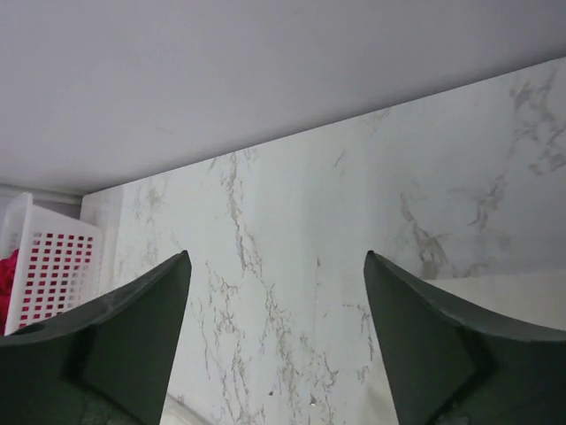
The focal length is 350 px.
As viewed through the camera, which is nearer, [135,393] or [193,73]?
[135,393]

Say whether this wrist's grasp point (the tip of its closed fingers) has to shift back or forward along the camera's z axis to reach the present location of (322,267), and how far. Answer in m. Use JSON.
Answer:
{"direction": "forward", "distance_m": 0.068}

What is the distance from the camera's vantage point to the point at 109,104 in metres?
0.235

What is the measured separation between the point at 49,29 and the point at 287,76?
0.112m

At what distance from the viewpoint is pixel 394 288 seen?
113 millimetres

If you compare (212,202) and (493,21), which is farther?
(212,202)

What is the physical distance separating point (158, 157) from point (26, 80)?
15.6 cm

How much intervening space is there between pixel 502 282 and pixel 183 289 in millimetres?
134

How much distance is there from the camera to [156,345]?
109mm

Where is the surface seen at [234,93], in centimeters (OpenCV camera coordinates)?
(-2.8, -7.1, 20.4)

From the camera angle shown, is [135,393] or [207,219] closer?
[135,393]

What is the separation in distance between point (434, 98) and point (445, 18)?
55 millimetres

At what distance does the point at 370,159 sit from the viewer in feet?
0.666

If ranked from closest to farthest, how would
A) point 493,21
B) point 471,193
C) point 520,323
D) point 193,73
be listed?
point 520,323
point 493,21
point 471,193
point 193,73

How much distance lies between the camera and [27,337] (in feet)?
0.208

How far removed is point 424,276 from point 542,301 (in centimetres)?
4.8

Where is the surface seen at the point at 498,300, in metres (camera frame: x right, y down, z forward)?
(0.093, 0.037, 0.147)

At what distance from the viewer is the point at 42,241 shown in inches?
17.59

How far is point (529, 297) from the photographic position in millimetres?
139

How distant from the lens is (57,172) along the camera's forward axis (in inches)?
18.54

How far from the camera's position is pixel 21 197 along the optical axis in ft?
1.674

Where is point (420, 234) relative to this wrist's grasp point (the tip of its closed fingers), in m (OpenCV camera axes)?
(0.073, -0.010, 0.026)

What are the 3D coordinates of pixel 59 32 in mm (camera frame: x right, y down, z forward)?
(-102, -83, 157)

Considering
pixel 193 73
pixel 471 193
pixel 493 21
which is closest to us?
pixel 493 21

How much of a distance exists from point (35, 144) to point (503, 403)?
418 mm

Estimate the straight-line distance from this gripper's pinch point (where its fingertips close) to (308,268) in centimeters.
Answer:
8.0

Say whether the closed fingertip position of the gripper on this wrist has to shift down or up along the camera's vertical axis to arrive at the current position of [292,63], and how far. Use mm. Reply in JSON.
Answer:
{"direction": "up", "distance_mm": 94}
